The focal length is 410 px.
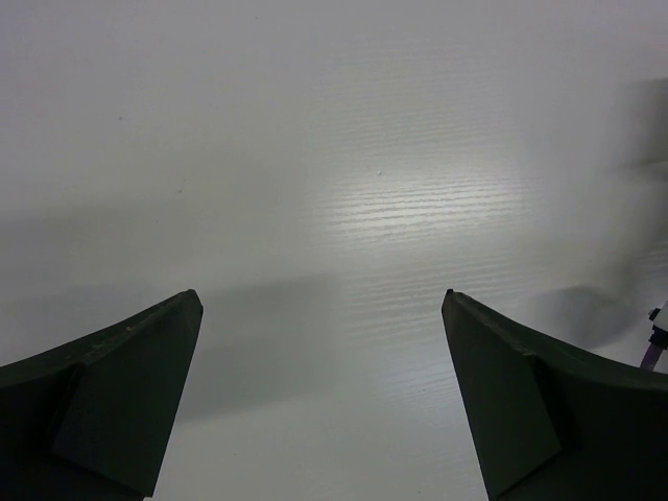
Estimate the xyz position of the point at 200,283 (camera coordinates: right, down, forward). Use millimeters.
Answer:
(-79, 19, 234)

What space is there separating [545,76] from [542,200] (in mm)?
82

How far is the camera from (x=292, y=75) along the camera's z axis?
0.781 feet

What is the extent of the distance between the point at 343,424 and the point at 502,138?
0.21 m

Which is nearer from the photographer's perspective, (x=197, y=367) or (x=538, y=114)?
(x=197, y=367)

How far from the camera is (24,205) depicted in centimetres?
21.6

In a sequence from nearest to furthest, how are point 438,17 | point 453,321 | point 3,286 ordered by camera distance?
point 453,321, point 3,286, point 438,17

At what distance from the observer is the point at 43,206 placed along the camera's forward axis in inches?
8.55

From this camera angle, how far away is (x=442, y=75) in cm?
25.5

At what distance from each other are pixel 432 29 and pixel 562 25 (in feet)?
0.30

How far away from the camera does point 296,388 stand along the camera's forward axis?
0.25 meters

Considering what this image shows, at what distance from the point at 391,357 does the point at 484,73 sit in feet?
0.63

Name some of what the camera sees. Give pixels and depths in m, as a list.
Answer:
- table (312, 126): 0.242 m

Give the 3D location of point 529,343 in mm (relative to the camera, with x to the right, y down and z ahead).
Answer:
(44, 21, 93)

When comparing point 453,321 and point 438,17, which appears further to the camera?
point 438,17

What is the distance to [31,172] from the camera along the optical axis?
0.707 feet

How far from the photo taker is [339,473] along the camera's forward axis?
257 millimetres

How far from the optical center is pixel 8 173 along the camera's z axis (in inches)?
8.40
